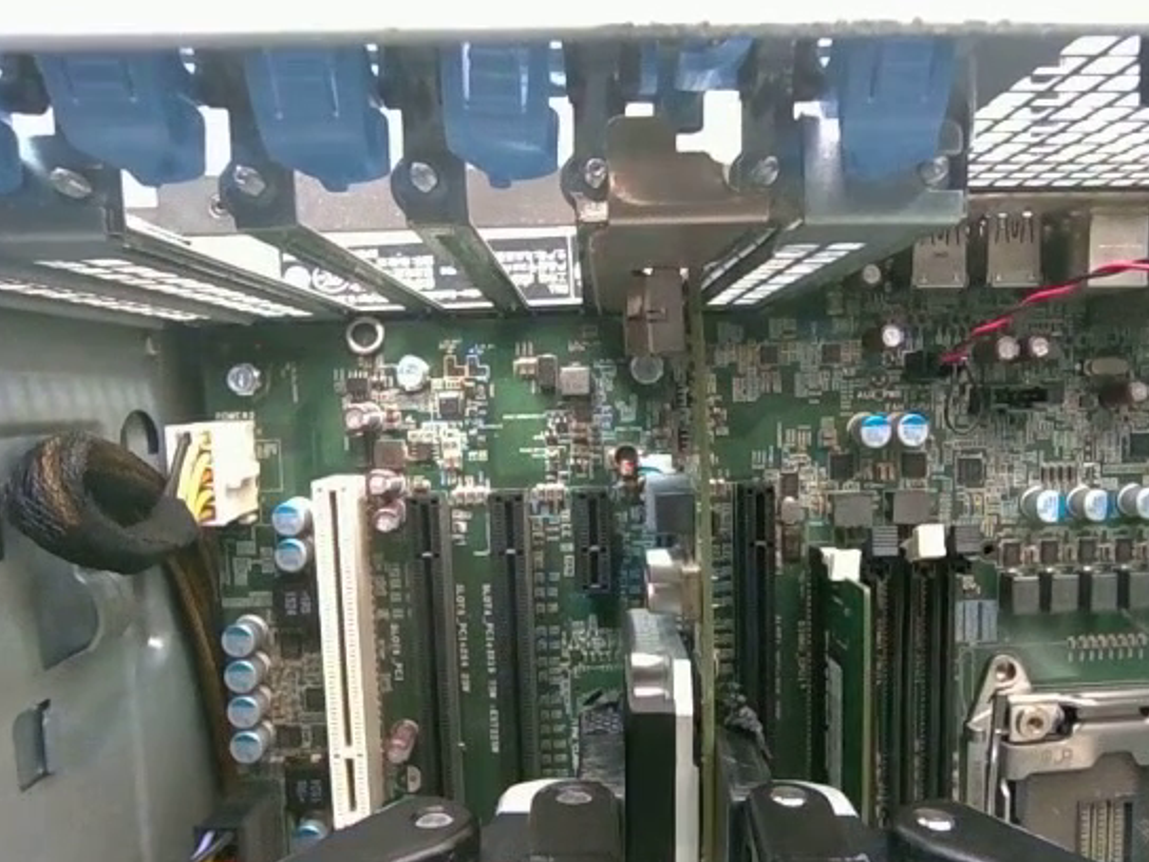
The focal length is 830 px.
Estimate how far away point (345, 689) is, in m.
0.204
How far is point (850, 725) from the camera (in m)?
0.196
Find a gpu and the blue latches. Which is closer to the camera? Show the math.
Gpu: at (666, 803), depth ≈ 14.5 cm
Blue latches: at (309, 106), depth ≈ 8.4 cm
Compare the depths: 8.4 < 14.5
Closer to the camera: blue latches
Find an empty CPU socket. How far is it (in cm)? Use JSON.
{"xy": [1101, 770], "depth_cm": 22.2}
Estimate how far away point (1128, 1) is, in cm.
6.0
